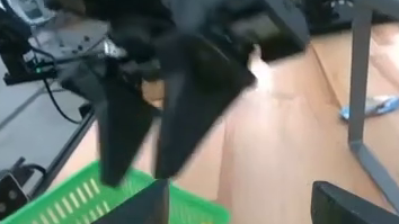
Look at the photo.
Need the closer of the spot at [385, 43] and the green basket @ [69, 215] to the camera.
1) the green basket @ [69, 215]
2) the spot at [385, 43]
1
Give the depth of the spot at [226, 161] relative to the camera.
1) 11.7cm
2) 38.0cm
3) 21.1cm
2
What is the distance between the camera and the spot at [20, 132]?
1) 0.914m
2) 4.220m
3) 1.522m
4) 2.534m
4
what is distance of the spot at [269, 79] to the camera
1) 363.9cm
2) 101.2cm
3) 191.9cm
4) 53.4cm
4
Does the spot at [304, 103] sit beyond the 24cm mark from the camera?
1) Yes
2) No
1
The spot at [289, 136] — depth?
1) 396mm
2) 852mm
1
